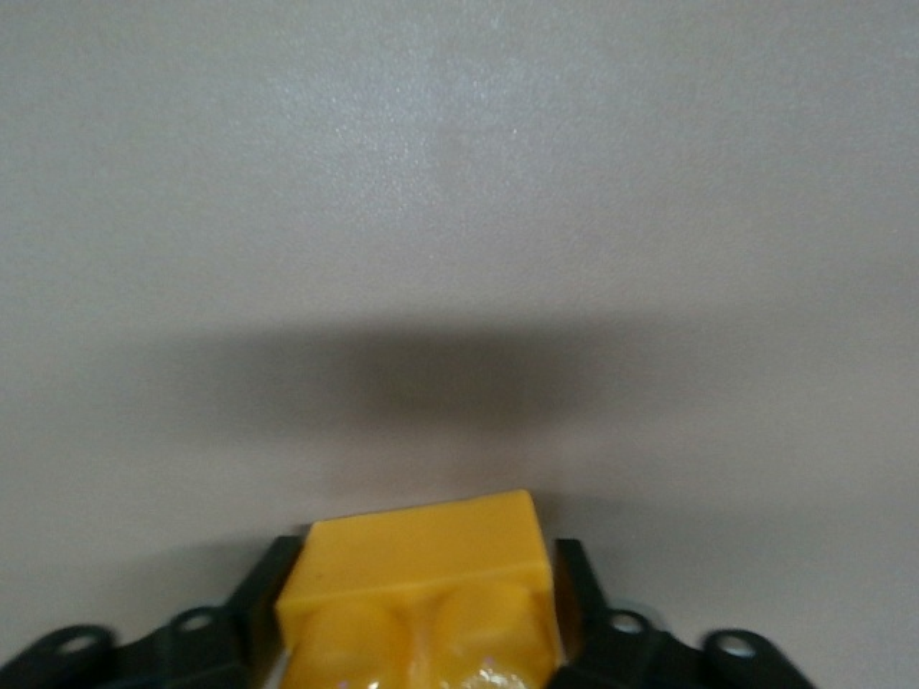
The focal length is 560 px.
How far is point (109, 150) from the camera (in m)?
0.128
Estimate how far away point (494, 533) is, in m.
0.139
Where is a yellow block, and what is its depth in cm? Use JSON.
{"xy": [428, 596], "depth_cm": 12.3}
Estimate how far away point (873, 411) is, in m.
0.153
